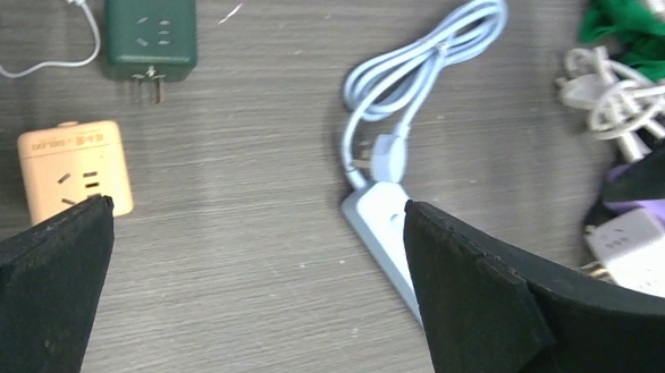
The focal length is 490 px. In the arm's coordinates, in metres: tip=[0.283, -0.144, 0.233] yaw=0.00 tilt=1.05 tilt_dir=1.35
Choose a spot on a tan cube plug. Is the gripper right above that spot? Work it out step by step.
Tan cube plug: at (69, 154)
Where the gripper would land: (155, 210)
Offset right in the picture ~ -0.058 m
Offset up in the picture ~ 0.031 m
Picture right, in the arm's axes = (cos(yaw), sin(yaw)) = (cos(0.00), sin(0.00)) = (1.000, 0.000)
Picture up, in the arm's axes = (-sin(yaw), cos(yaw)) = (0.000, 1.000)
Move = offset right * picture right + offset up * picture up = -0.058 * (1.000, 0.000) + 0.031 * (0.000, 1.000) = (-0.058, 0.031) m
Target = tip + move = (0.283, -0.144) + (-0.058, 0.031) = (0.225, -0.113) m
Distance to move = sqrt((-0.058)**2 + 0.031**2) = 0.066 m
Lined up (within 0.02 m)? 0.066 >= 0.02, so no
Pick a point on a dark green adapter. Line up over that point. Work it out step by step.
Dark green adapter: at (150, 2)
Where the gripper would land: (155, 210)
Offset right in the picture ~ -0.016 m
Offset up in the picture ~ 0.127 m
Picture right, in the arm's axes = (cos(yaw), sin(yaw)) = (cos(0.00), sin(0.00)) = (1.000, 0.000)
Picture up, in the arm's axes = (-sin(yaw), cos(yaw)) = (0.000, 1.000)
Move = offset right * picture right + offset up * picture up = -0.016 * (1.000, 0.000) + 0.127 * (0.000, 1.000) = (-0.016, 0.127) m
Target = tip + move = (0.283, -0.144) + (-0.016, 0.127) = (0.267, -0.017) m
Distance to move = sqrt((-0.016)**2 + 0.127**2) = 0.128 m
Lined up before moving (within 0.02 m)? 0.128 >= 0.02, so no
